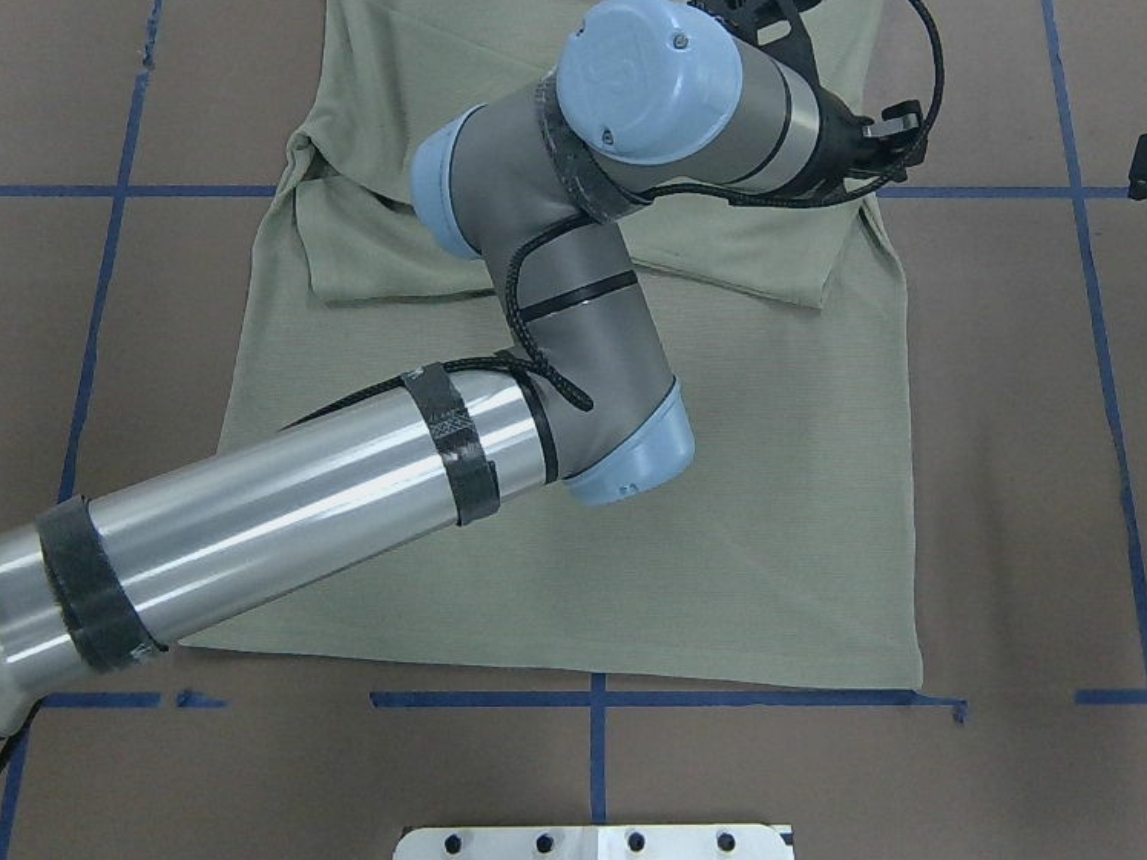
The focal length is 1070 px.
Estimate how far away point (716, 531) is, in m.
0.795
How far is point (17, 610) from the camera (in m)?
0.451
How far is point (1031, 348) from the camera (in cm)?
85.5
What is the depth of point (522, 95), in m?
0.546
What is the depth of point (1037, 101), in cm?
93.4
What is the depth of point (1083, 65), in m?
0.942
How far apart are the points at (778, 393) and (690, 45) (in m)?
0.412
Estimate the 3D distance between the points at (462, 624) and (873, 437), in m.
0.337
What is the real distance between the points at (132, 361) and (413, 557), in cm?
27.5
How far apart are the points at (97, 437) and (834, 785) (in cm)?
60.1
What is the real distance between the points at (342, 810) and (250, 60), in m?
0.614
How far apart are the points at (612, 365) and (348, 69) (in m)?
0.502
